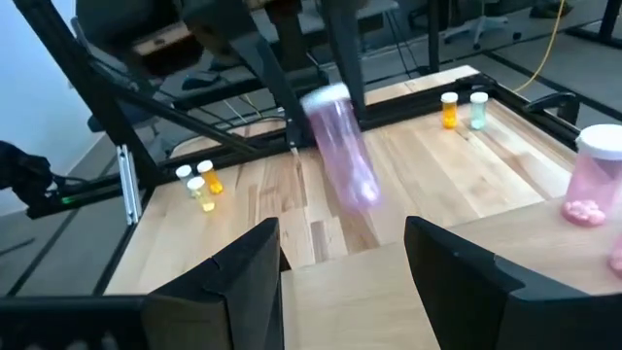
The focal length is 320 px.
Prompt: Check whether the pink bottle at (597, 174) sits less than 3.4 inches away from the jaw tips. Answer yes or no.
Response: No.

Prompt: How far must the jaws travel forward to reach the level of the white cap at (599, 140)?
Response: 7.2 centimeters.

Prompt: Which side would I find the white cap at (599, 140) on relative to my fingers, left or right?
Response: Right.

